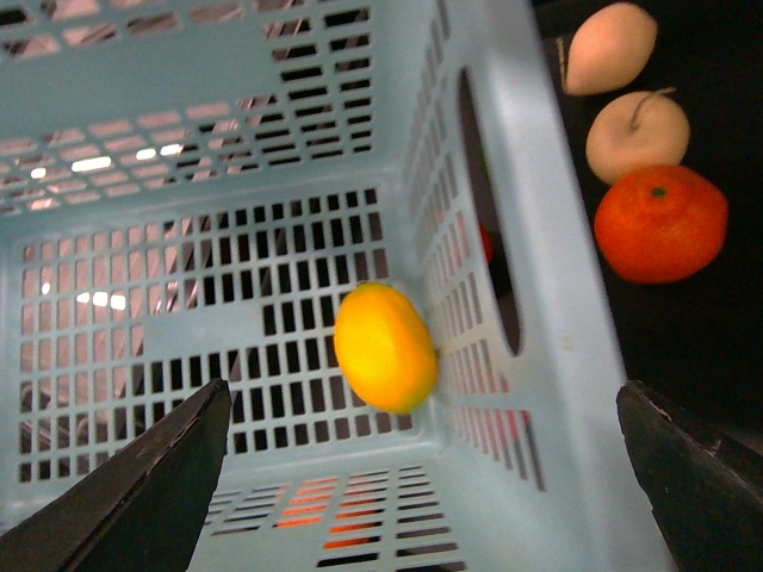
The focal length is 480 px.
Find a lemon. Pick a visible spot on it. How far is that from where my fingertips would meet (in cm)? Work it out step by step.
Where the fingertips would meet: at (418, 398), depth ≈ 10.0 cm
Lemon: at (384, 346), depth ≈ 28.2 cm
Ahead = object depth - fingertip depth = 28.2 - 10.0 = 18.2 cm
Right of the fingertips ≈ -0.6 cm
Down from the fingertips ≈ 1.0 cm
Distance = sqrt(ahead^2 + right^2 + down^2) = sqrt(18.2^2 + (-0.6)^2 + 1.0^2) = 18.2 cm
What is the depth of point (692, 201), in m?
0.35
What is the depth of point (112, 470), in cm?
7.1
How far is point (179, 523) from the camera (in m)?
0.08
